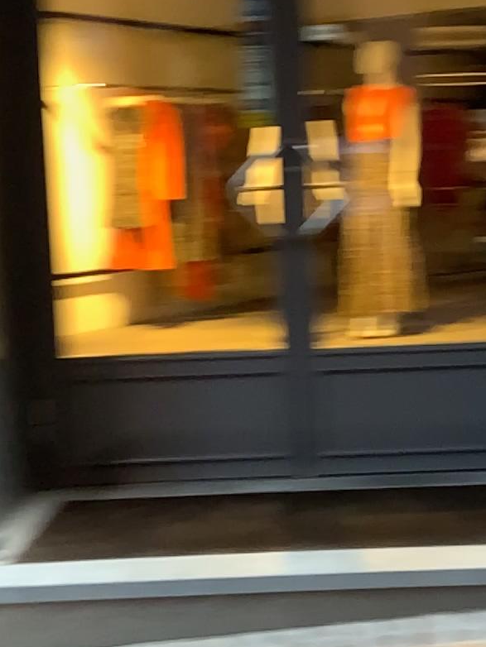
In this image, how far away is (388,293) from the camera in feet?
15.5

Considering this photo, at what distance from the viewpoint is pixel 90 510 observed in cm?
454

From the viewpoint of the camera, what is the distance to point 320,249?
4.69 m

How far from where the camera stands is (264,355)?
4730mm

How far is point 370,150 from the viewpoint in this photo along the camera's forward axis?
4.61 meters

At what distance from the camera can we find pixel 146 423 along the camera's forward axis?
4802mm

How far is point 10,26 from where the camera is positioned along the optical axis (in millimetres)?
4642

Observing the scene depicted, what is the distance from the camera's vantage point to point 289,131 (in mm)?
4635
